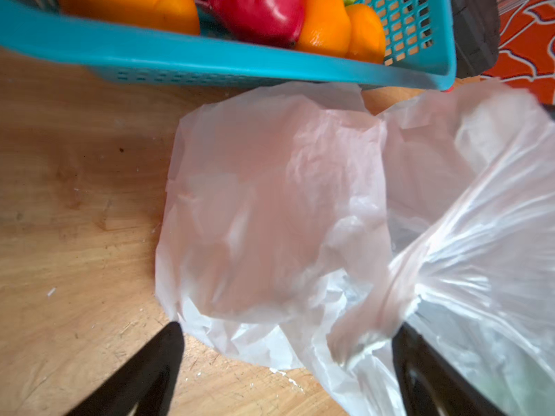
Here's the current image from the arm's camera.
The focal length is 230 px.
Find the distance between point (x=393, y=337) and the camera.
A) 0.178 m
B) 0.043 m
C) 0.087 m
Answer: C)
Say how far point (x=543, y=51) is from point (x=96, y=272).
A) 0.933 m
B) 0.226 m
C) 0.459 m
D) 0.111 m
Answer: A)
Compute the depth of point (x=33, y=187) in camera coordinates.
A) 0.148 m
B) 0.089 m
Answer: A)
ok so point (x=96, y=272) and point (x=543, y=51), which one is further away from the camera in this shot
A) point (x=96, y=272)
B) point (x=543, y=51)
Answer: B)
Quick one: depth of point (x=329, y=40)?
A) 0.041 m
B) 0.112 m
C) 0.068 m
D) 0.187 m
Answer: D)
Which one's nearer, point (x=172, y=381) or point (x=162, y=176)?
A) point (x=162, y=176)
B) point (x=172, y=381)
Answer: B)
